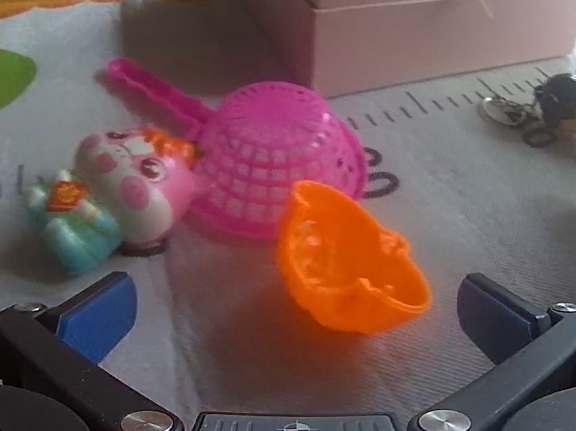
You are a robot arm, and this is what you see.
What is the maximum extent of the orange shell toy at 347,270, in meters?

0.048 meters

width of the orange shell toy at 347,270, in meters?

0.033 meters

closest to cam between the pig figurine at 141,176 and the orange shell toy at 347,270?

the orange shell toy

